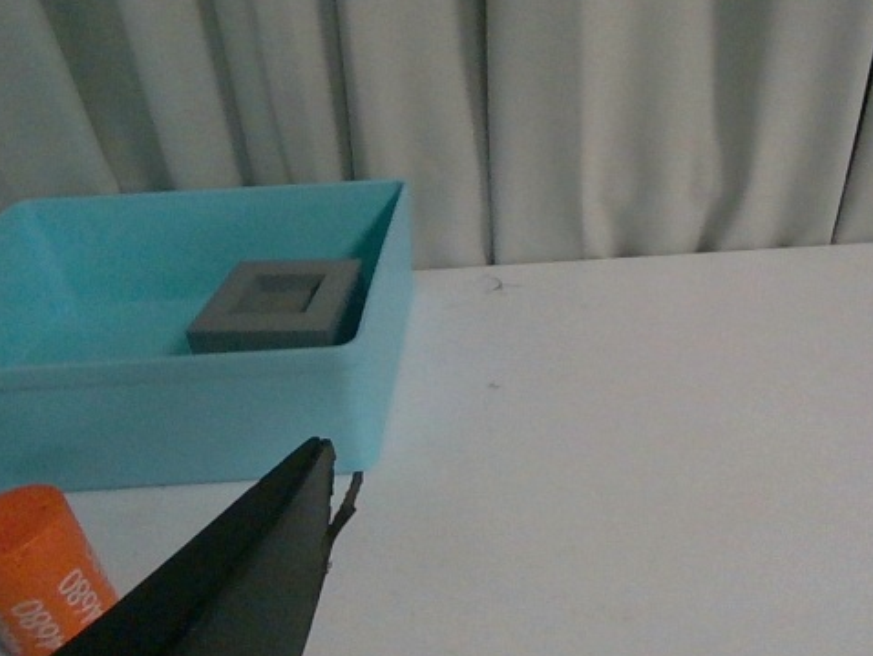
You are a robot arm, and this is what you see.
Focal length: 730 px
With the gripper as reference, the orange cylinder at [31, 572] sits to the left.
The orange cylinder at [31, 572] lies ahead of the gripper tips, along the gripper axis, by 13.6cm.
